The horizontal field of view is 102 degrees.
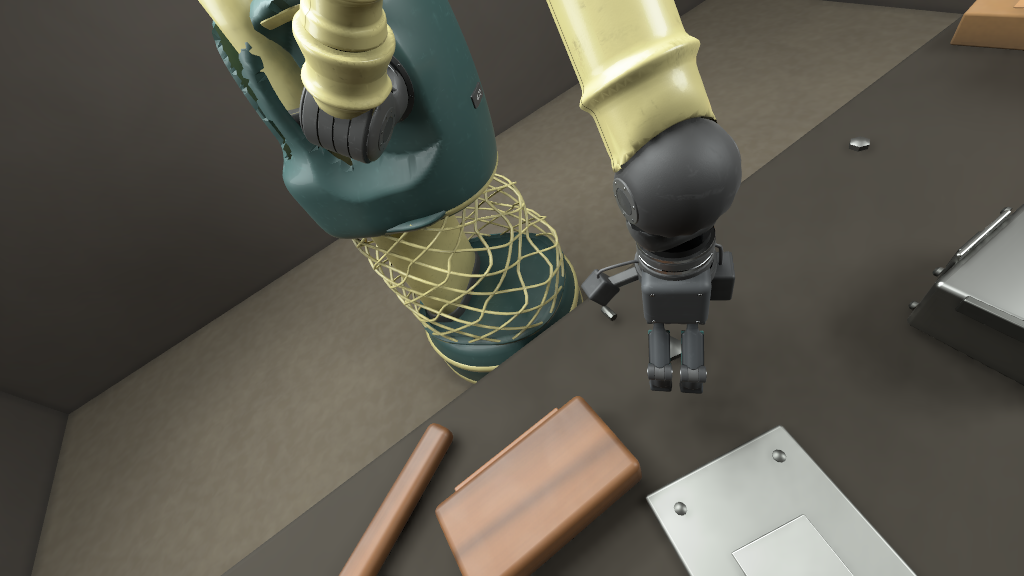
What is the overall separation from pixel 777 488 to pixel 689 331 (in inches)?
6.73

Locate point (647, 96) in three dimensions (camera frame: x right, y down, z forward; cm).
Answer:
(8.6, -12.1, 26.3)

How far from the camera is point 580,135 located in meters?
2.17

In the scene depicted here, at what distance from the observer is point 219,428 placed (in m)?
1.68

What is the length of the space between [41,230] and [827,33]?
358.1 cm

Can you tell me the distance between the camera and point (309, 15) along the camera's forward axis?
522 mm

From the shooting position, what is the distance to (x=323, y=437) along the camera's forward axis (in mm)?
1500

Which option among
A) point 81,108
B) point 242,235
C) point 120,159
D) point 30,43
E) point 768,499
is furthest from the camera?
point 242,235

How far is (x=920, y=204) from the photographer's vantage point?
0.53 m

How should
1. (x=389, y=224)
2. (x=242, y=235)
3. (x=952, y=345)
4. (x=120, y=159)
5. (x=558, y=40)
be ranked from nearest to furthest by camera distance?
(x=952, y=345) < (x=389, y=224) < (x=120, y=159) < (x=242, y=235) < (x=558, y=40)

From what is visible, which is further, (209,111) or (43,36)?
(209,111)

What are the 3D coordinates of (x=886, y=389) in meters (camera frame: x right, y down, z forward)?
(0.381, 0.103, 0.421)

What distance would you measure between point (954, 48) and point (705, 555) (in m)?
0.90

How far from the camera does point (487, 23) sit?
2042 mm

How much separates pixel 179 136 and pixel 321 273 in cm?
78.7

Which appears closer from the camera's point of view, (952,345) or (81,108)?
(952,345)

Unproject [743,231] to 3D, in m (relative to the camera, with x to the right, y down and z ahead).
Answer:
(0.329, -0.080, 0.590)

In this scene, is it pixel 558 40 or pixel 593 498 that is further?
pixel 558 40

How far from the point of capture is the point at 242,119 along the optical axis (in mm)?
1738

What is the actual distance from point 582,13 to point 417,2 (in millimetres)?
563

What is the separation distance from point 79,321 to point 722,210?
258.2cm

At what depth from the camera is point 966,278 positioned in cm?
39.1

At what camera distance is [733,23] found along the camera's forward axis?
7.862 ft
